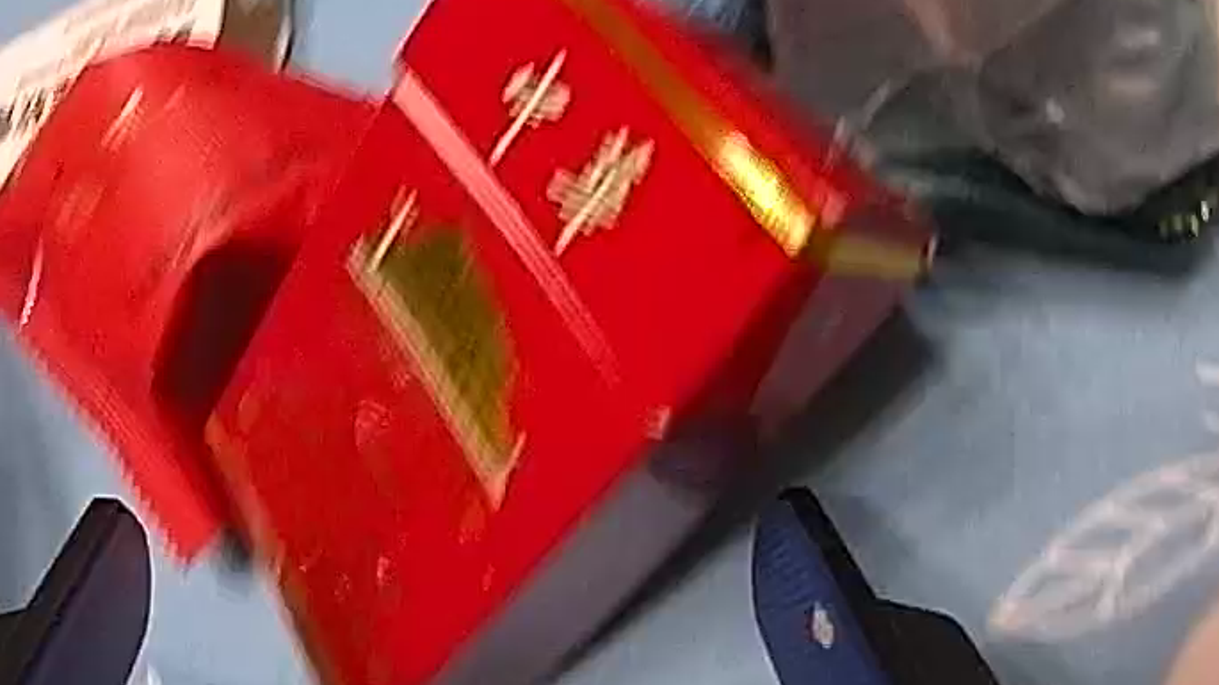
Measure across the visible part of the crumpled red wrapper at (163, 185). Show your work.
Physical size ~ 6.5 cm
Endpoints: (92, 433), (204, 43)
Apparent size = sqrt((204 - 92)**2 + (433 - 43)**2) = 406 px
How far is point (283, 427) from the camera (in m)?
0.14
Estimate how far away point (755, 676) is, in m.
0.12
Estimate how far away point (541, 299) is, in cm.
10.8
